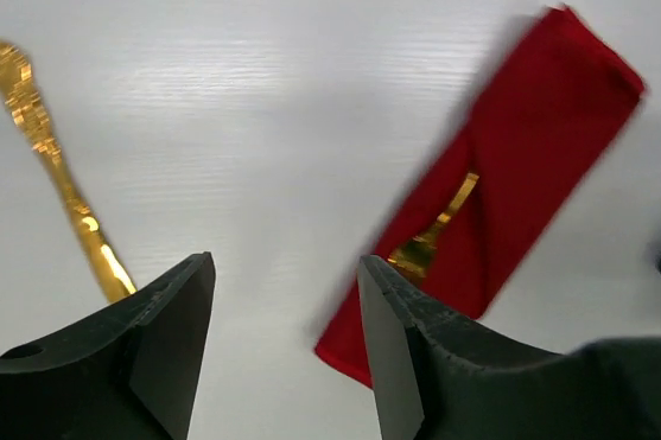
1. from the fingertips, is the gold fork at (7, 69) under 0.1m away
Format: JSON
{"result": false}
